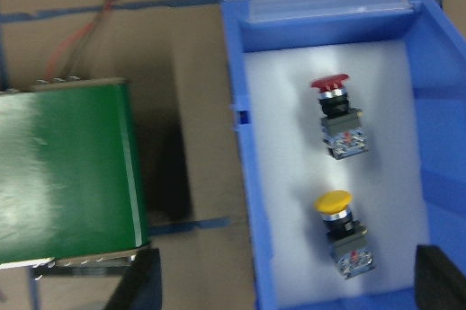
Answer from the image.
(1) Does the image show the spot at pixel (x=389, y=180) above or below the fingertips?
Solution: Above.
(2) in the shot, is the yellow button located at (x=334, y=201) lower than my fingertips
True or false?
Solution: False.
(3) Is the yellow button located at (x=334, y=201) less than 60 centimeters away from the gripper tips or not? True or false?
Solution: True.
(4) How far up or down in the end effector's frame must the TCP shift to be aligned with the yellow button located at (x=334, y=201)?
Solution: Down by 6.1 centimeters.
